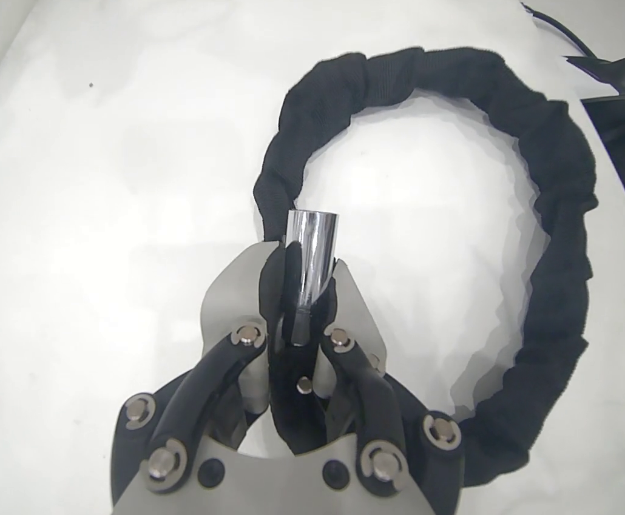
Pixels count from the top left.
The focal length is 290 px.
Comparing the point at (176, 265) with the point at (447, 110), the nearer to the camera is the point at (176, 265).
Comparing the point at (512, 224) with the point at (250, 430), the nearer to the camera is the point at (250, 430).
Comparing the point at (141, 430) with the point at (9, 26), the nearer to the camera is the point at (141, 430).
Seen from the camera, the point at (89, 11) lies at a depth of 19.1 centimetres.
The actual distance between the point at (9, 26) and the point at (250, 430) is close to 32.7 centimetres.
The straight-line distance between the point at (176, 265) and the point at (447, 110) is 17.9 centimetres.
